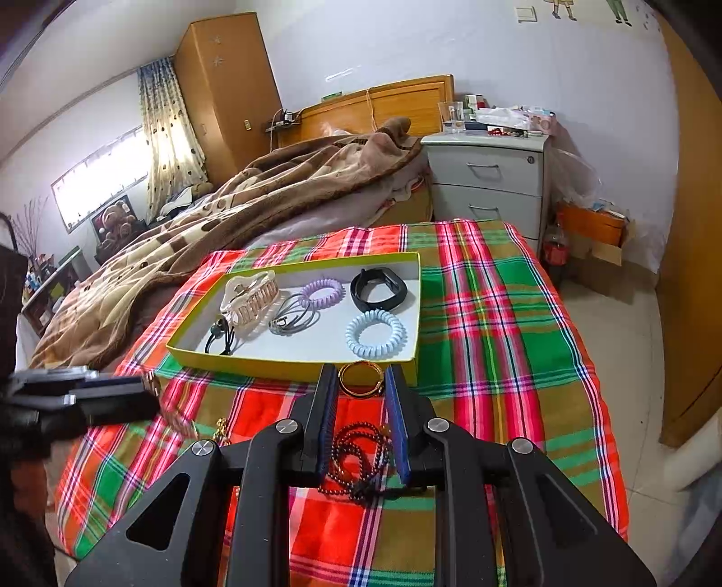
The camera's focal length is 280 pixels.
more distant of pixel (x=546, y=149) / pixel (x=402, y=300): pixel (x=546, y=149)
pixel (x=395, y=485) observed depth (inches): 5.9
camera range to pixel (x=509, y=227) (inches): 14.3
